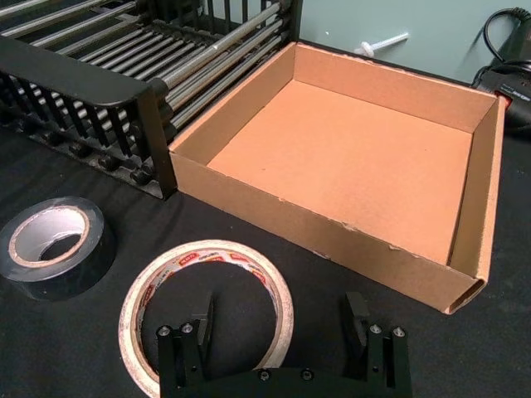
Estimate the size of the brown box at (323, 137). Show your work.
Physical size ≈ 20.3 cm
Endpoints: (228, 93), (493, 215)
Size in pixels = √((493 - 228)² + (215 - 93)²) = 292 px
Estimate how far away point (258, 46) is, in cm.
30.2
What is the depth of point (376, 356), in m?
0.144
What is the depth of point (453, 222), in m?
0.232
